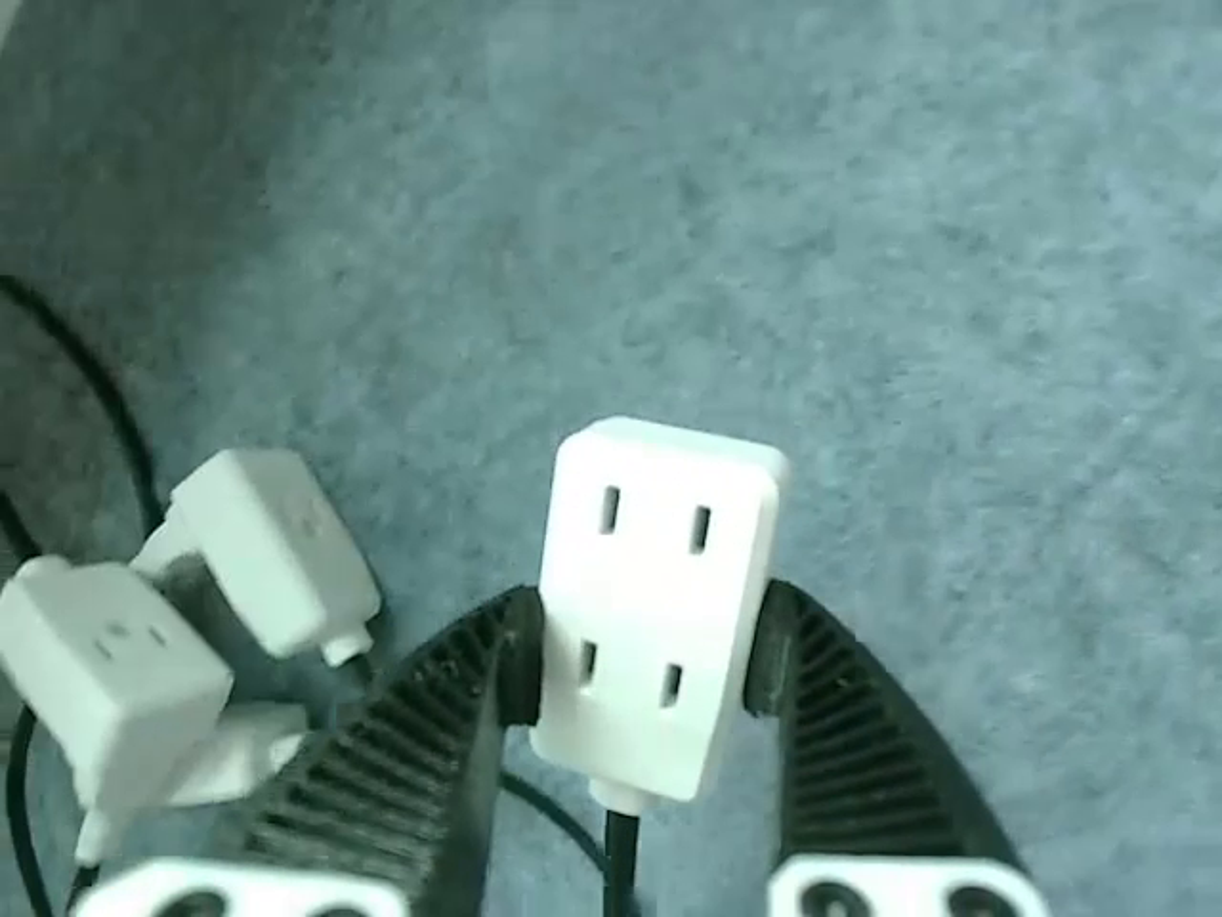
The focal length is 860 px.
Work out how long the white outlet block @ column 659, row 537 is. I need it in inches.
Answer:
2.0 in
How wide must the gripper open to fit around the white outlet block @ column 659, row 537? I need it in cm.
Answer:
3.0 cm
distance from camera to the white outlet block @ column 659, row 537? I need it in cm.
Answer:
11.8 cm
